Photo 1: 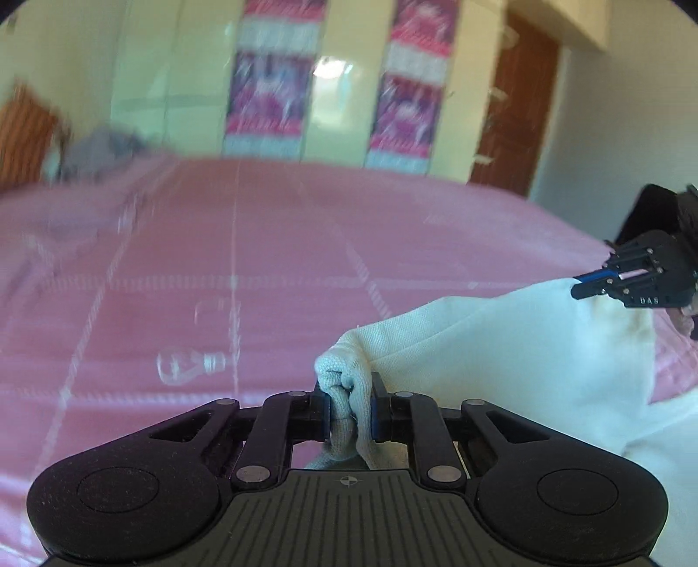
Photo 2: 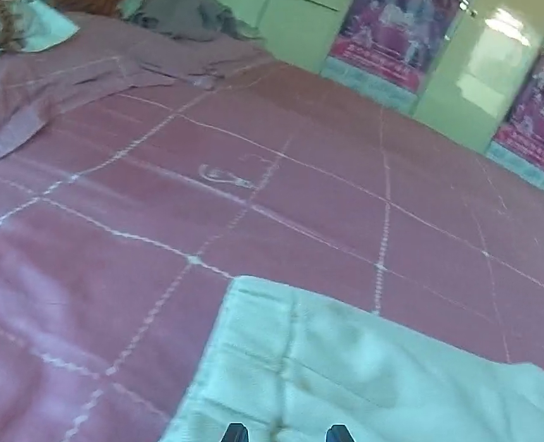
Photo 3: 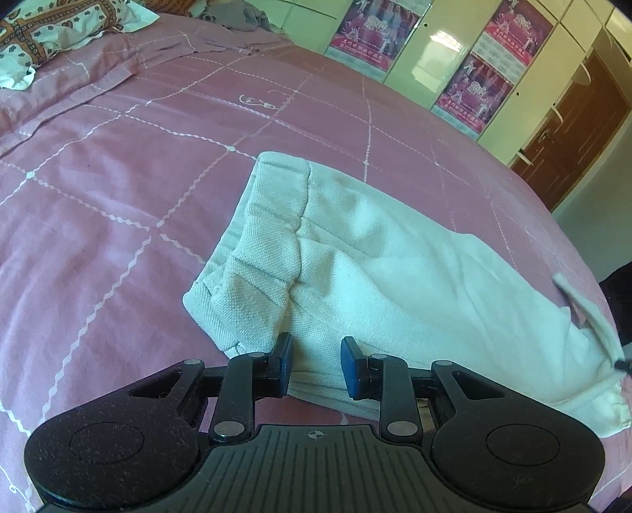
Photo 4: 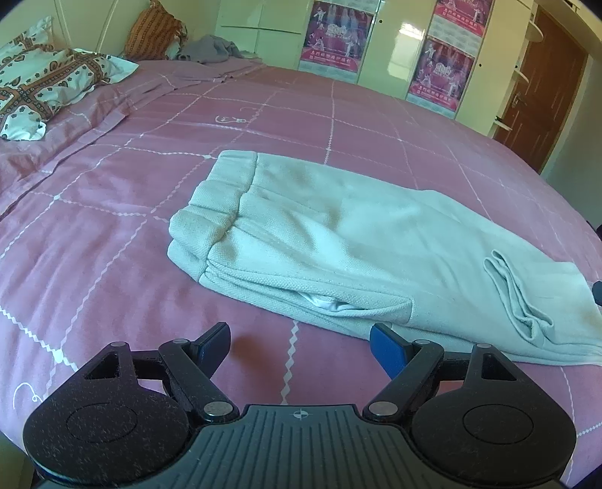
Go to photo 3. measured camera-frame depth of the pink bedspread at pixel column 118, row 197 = 0.18 m
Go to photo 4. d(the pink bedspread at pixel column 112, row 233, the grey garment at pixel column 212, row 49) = 1.10 m
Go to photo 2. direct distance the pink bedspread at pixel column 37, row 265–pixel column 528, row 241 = 0.75 m
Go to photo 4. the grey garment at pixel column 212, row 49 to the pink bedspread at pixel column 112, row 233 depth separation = 0.69 m
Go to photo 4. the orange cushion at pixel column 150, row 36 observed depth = 0.64 m
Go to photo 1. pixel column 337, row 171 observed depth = 0.80 m
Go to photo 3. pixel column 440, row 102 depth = 1.60 m
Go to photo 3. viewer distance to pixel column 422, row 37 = 1.30 m
